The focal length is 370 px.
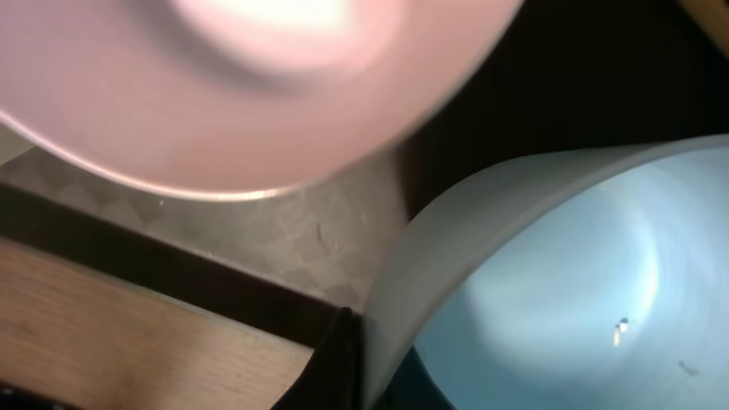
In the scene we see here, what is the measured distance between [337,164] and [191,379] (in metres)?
0.165

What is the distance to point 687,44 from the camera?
0.099 m

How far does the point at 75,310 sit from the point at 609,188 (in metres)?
0.222

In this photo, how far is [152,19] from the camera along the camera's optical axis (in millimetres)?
104

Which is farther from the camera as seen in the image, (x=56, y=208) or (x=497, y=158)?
(x=56, y=208)

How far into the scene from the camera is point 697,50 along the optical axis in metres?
0.099

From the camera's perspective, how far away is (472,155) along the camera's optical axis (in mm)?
118

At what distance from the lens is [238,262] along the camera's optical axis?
14.5cm

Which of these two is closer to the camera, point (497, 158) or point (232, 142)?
point (232, 142)

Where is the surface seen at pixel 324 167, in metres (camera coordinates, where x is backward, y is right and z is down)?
(-0.073, -0.007, -0.007)

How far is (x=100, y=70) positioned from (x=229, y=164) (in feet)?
0.137

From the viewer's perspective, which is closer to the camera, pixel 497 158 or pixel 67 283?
pixel 497 158

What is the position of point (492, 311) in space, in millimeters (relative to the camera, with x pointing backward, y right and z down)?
(-135, 48, 40)

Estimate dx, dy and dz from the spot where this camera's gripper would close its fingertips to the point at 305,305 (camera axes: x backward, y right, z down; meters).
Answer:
(-0.056, -0.022, 0.007)

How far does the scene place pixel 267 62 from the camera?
110mm

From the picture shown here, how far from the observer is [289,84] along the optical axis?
112mm

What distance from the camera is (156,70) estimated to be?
0.098m

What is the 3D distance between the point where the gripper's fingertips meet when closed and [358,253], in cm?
4.6

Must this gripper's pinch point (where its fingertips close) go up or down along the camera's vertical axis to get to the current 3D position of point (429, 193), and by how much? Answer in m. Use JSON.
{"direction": "up", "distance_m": 0.038}

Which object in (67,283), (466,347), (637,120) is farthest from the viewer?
(67,283)

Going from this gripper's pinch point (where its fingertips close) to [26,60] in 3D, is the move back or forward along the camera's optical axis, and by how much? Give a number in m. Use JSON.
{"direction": "back", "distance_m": 0.017}

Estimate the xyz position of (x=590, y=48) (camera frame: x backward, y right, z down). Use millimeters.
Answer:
(-101, 63, -43)

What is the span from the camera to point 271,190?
7.3 cm

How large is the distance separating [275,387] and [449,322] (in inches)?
3.89

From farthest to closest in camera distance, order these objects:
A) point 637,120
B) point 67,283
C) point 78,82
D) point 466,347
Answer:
point 67,283, point 466,347, point 637,120, point 78,82

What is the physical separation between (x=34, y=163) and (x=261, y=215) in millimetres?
85

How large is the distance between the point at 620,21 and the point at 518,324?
0.334ft
